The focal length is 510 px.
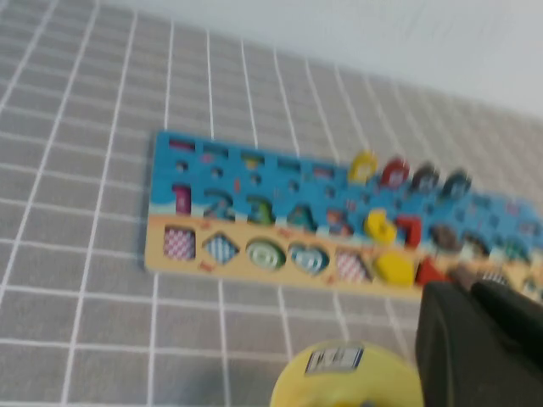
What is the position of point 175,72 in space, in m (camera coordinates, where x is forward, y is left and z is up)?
(0.612, 0.115, 0.163)

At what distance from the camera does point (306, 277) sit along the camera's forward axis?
1.399 ft

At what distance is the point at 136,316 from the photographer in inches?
13.87

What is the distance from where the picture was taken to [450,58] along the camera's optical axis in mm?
816

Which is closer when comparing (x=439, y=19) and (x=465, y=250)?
(x=465, y=250)

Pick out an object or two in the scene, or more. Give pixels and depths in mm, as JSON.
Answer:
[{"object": "board", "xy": [255, 212], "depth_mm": 467}]

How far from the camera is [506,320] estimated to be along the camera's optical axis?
96mm

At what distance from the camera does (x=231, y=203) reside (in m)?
0.466

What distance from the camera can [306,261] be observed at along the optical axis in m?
0.442

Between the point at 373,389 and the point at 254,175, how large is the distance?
0.240 m

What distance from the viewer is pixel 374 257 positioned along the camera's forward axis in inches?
18.42

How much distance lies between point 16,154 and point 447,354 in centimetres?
42.6

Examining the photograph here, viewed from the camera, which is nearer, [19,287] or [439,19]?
[19,287]

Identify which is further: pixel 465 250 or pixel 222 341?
pixel 465 250

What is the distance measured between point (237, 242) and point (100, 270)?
0.112m

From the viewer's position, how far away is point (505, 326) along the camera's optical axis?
9.4cm

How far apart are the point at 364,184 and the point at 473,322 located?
0.470m

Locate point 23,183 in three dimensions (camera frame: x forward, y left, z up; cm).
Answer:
(41.0, 19.6, 2.1)
